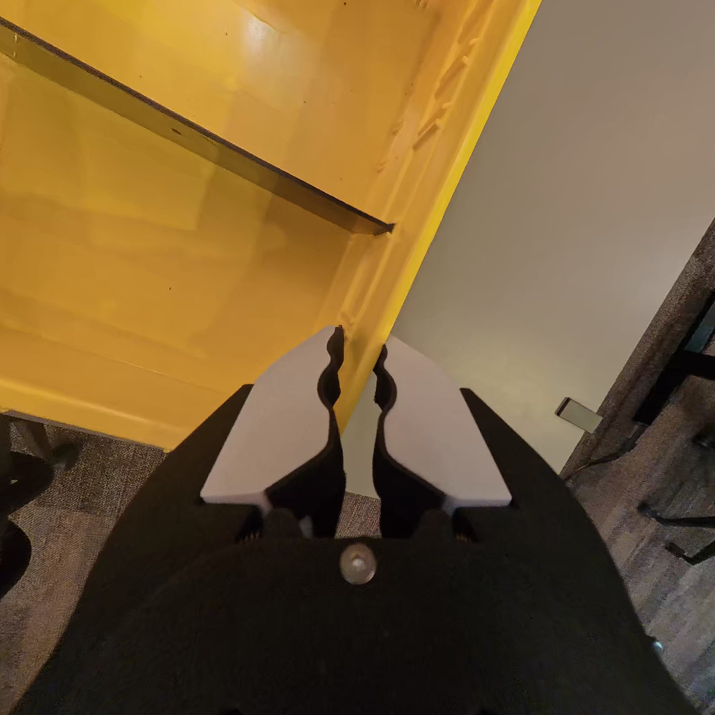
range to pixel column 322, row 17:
16.3 cm
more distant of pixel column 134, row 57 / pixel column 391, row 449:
pixel column 134, row 57
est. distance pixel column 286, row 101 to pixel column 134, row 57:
7.6 cm
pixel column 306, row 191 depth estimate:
14.0 cm
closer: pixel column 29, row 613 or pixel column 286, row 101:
pixel column 286, row 101
